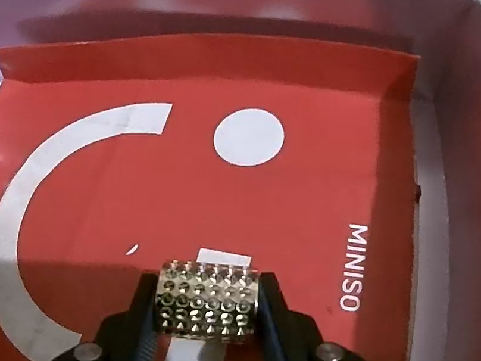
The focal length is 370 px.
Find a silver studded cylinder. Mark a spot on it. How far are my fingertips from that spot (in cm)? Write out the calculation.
Where the fingertips would meet: pixel (209, 293), depth ≈ 12.9 cm
Silver studded cylinder: pixel (206, 301), depth ≈ 10.4 cm
Forward = object depth - fingertip depth = 10.4 - 12.9 = -2.5 cm
Right of the fingertips ≈ -0.1 cm
Down from the fingertips ≈ -0.4 cm
Distance = √(forward² + right² + down²) = √((-2.5)² + (-0.1)² + (-0.4)²) = 2.5 cm
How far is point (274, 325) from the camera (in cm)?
8.6
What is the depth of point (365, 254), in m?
0.128
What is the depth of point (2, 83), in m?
0.226
